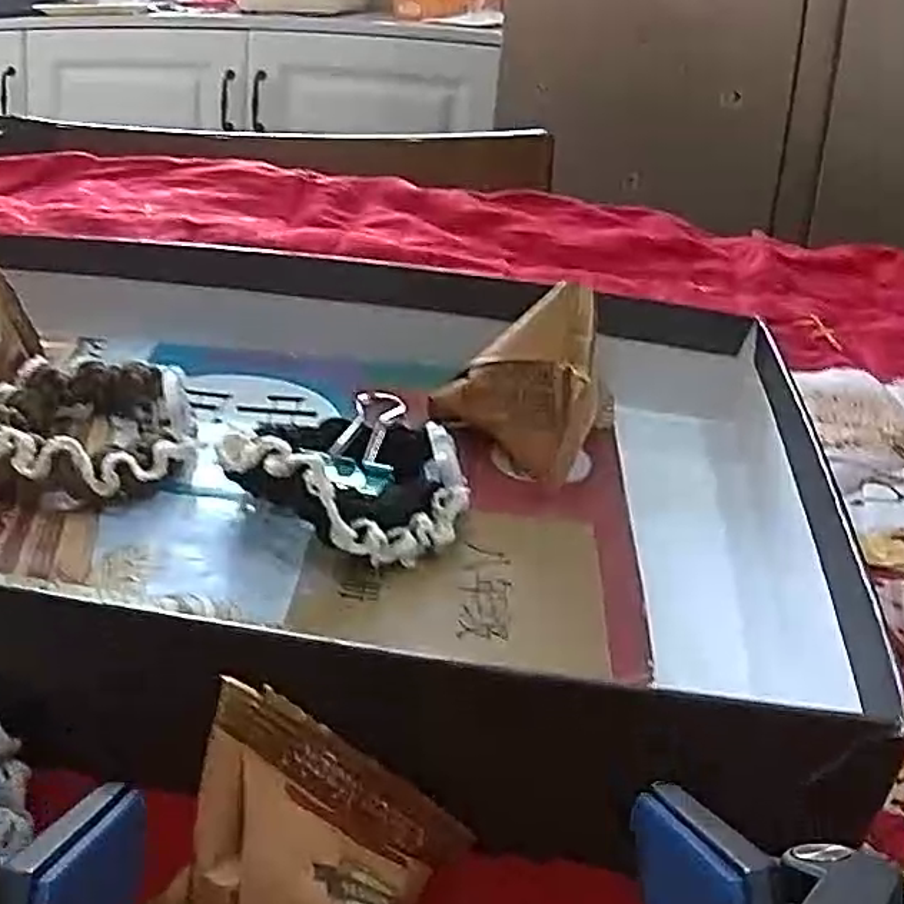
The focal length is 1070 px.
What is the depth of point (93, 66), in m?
1.764
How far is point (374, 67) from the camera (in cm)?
168.8
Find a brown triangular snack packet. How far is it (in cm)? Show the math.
Position in the image: (529, 392)
Opposite edges: (496, 441), (590, 291)
Size in pixels = sqrt((590 - 496)**2 + (441 - 291)**2) = 177 px
Real size ~ 5.1 cm
Distance = focal length * real size / size in pixels = 1070 * 5.1 / 177 = 30.8 cm
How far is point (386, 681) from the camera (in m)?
0.175
